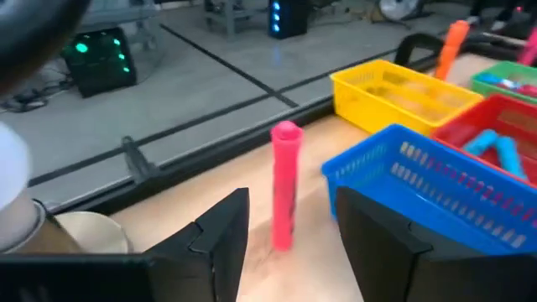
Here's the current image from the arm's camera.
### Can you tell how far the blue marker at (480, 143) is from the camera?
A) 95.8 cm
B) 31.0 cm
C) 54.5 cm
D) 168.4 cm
B)

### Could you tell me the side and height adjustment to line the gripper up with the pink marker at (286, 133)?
Left: 0.1 cm, then up: 1.2 cm.

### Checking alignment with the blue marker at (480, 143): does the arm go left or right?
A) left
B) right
B)

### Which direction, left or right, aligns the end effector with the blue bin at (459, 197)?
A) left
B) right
B)

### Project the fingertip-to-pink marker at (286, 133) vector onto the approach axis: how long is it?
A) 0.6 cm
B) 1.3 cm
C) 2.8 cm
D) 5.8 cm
D)

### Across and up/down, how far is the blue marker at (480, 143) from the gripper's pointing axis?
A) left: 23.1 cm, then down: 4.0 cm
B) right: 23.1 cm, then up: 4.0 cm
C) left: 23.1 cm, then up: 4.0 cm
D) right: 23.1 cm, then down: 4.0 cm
D)

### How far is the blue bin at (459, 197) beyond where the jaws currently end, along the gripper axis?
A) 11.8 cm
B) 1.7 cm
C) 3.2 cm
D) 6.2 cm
A)

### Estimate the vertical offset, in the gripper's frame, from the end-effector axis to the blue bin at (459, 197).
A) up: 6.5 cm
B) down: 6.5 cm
B)

